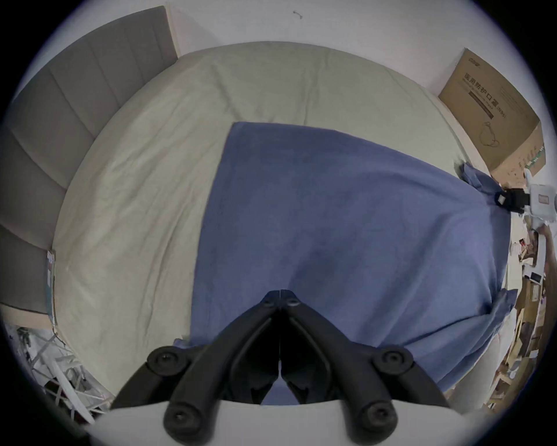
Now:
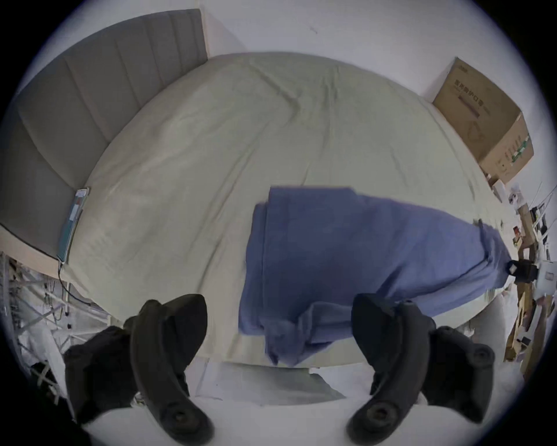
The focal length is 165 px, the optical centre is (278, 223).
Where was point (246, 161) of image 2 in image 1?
[156, 262]
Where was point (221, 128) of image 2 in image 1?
[138, 192]
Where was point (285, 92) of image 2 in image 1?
[237, 103]
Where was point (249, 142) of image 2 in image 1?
[162, 224]
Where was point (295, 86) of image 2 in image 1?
[255, 89]
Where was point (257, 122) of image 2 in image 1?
[177, 177]
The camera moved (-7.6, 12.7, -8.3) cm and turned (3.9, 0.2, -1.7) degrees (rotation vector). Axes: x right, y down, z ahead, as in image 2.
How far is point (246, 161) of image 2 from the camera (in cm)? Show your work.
Match in image 1: (156, 262)
Lens distortion: too large to triangulate
Depth: about 21.0 cm
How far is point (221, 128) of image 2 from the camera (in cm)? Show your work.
Match in image 1: (138, 192)
Lens distortion: too large to triangulate
Depth: about 23.9 cm
